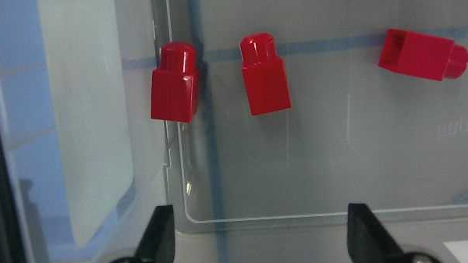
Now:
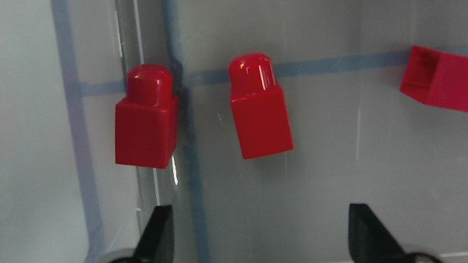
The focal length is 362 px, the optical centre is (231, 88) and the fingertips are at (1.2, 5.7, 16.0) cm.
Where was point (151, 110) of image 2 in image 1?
[180, 75]
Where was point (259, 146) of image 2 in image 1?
[264, 105]
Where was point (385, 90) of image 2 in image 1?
[368, 66]
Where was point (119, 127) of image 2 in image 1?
[155, 89]
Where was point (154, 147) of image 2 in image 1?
[181, 105]
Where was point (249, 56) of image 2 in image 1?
[257, 35]
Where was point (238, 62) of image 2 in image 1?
[247, 39]
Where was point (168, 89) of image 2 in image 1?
[192, 60]
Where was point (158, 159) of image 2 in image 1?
[184, 115]
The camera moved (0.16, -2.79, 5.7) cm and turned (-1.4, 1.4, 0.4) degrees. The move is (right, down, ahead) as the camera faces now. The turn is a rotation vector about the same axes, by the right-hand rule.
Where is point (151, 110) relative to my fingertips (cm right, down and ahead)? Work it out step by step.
Match in image 1: (180, 75)
Lens distortion: small
With the camera's turn undone = (180, 75) rotated by (1.4, -1.4, -0.4) degrees = (171, 66)
Shift in y = 66 - 110 = -44 px
Pixels from centre = 66 - 88 = -22 px
Depth = (focal length · move down - pixels from centre · move ahead) / shift = (362 · (-2.79) - (-22) · 5.7) / (-44) = (-1009.98 - (-125.4)) / (-44) = -884.58 / (-44) = 20.1 cm
Right of the camera = (x - centre x) · depth / focal length = (151 - 231) · 20.1 / 362 = -4.4 cm
Down from the camera = (y - centre y) · depth / focal length = (110 - 88) · 20.1 / 362 = 1.2 cm
Offset = (right, down, depth) - fingertips = (-4.4, 1.2, 20.1) - (1.2, 5.7, 16.0) = (-5.6, -4.5, 4.1) cm
If I closed now, would that point be between the fingertips? no
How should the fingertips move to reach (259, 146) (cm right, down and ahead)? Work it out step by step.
Match in image 1: (264, 105)
Lens distortion: small
With the camera's turn undone = (264, 105) rotated by (1.4, -1.4, -0.4) degrees = (255, 96)
Shift in y = 96 - 146 = -50 px
Pixels from centre = 96 - 88 = 8 px
Depth = (focal length · move down - pixels from centre · move ahead) / shift = (362 · (-2.79) - 8 · 5.7) / (-50) = (-1009.98 - 45.6) / (-50) = -1055.58 / (-50) = 21.1 cm
Right of the camera = (x - centre x) · depth / focal length = (259 - 231) · 21.1 / 362 = 1.6 cm
Down from the camera = (y - centre y) · depth / focal length = (146 - 88) · 21.1 / 362 = 3.4 cm
Offset = (right, down, depth) - fingertips = (1.6, 3.4, 21.1) - (1.2, 5.7, 16.0) = (0.4, -2.3, 5.1) cm
If I closed now, would that point be between the fingertips? no
